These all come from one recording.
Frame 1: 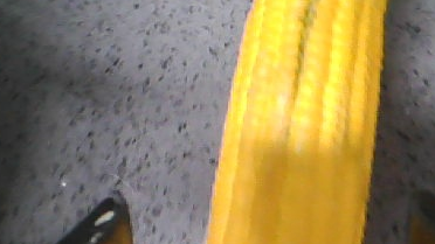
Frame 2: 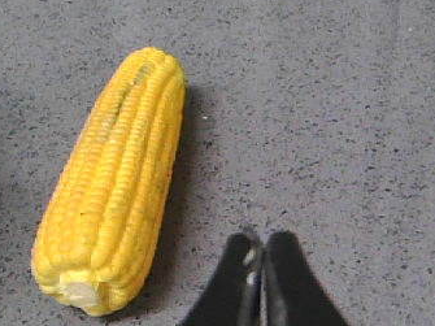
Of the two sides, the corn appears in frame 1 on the right.
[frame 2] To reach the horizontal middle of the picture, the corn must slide right.
